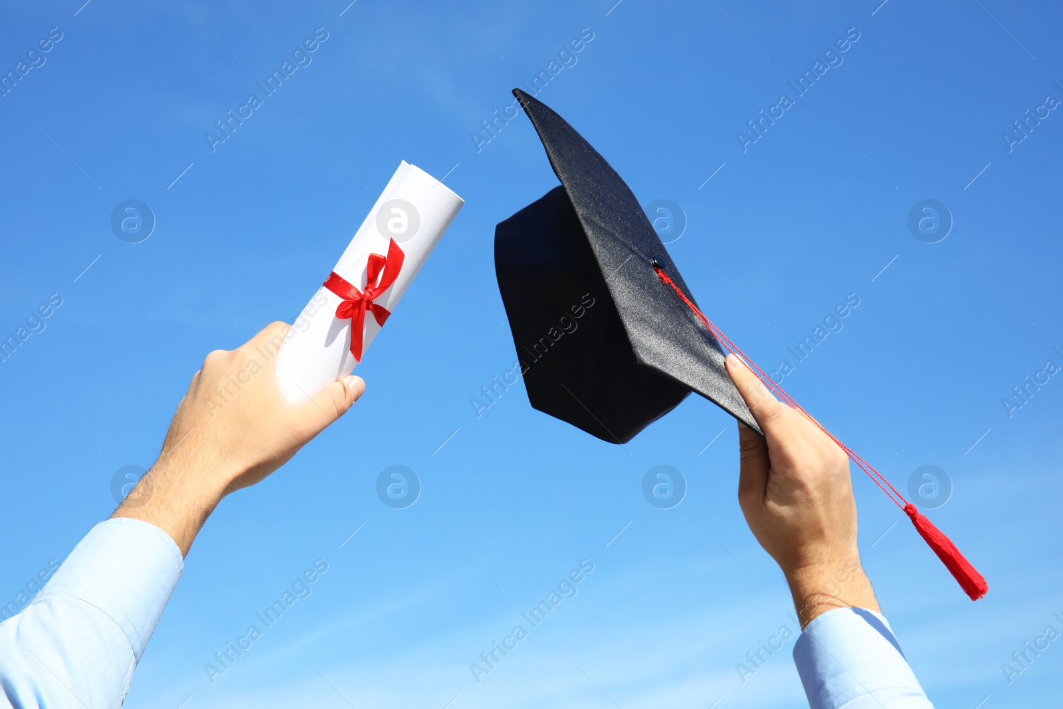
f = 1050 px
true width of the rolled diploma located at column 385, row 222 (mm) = 44
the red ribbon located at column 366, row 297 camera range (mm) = 634
